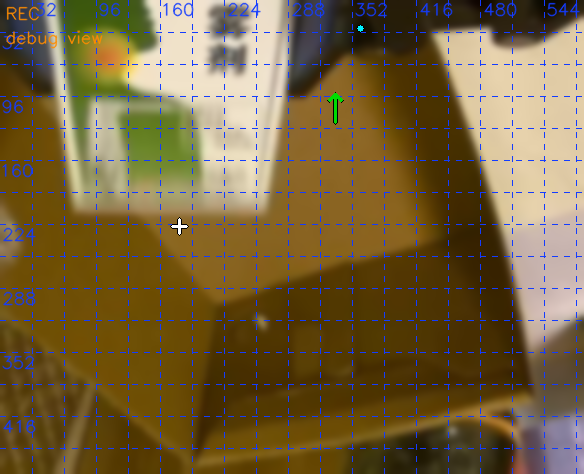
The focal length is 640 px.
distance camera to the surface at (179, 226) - 408 mm
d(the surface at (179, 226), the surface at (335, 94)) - 138 mm
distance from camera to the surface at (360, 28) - 101 mm
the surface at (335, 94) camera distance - 337 mm
